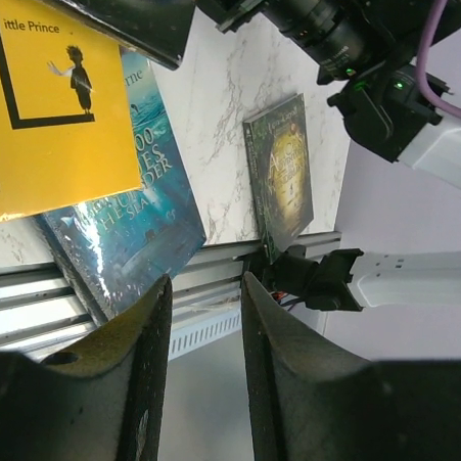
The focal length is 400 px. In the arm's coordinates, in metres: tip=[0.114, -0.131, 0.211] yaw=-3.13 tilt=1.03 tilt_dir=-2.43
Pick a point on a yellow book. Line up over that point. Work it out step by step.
Yellow book: at (6, 90)
Spot straight below the gripper: (2, 210)
Offset right in the image ~ 0.018 m
Offset up in the image ~ 0.071 m
Image right, in the arm's axes = (cos(yaw), sin(yaw)) = (cos(-3.13), sin(-3.13)) = (-1.000, -0.012)
Image up, in the arm's axes = (-sin(yaw), cos(yaw)) = (0.012, -1.000)
Move = offset right * image right + offset up * image up = 0.018 * (-1.000, -0.012) + 0.071 * (0.012, -1.000) = (-0.017, -0.071) m
Goal = tip + move = (0.114, -0.131) + (-0.017, -0.071) = (0.097, -0.202) m
Length of the move = sqrt((-0.017)**2 + (-0.071)**2) = 0.073 m
Lined up already (within 0.02 m)? 0.073 >= 0.02, so no
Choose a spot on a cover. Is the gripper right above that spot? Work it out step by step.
Cover: at (275, 134)
Spot straight below the gripper: (2, 210)
Offset right in the image ~ 0.393 m
Offset up in the image ~ 0.019 m
Image right, in the arm's axes = (cos(yaw), sin(yaw)) = (cos(-3.13), sin(-3.13)) = (-1.000, -0.012)
Image up, in the arm's axes = (-sin(yaw), cos(yaw)) = (0.012, -1.000)
Move = offset right * image right + offset up * image up = 0.393 * (-1.000, -0.012) + 0.019 * (0.012, -1.000) = (-0.393, -0.024) m
Goal = tip + move = (0.114, -0.131) + (-0.393, -0.024) = (-0.279, -0.155) m
Length of the move = sqrt((-0.393)**2 + (-0.024)**2) = 0.394 m
Lined up (within 0.02 m)? 0.394 >= 0.02, so no
